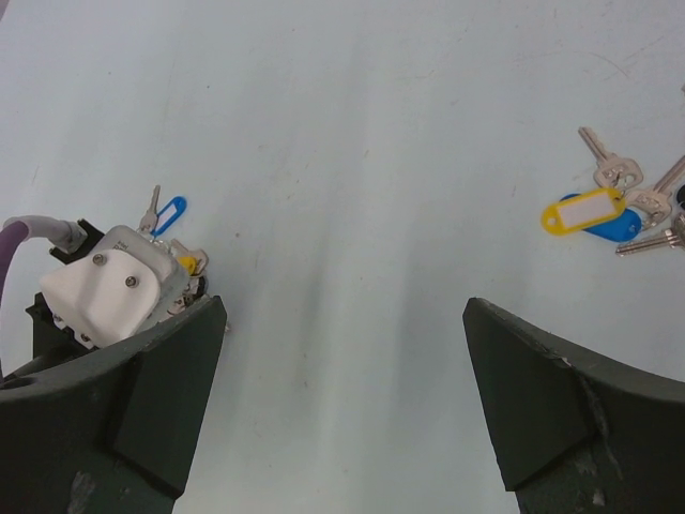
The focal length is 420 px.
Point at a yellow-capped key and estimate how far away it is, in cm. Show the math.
Pixel: (583, 211)
Opposite edges: (578, 195), (588, 227)
Size in the image = sqrt((588 - 578)^2 + (227 - 195)^2) = 34 px
True size: about 2.1 cm
Depth = focal length * true size / size in the image = 420 * 2.1 / 34 = 25.9 cm
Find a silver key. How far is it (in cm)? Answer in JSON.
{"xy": [667, 235], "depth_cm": 24.7}
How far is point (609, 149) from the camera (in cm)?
27.4
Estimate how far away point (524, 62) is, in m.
0.32
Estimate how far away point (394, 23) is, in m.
0.37
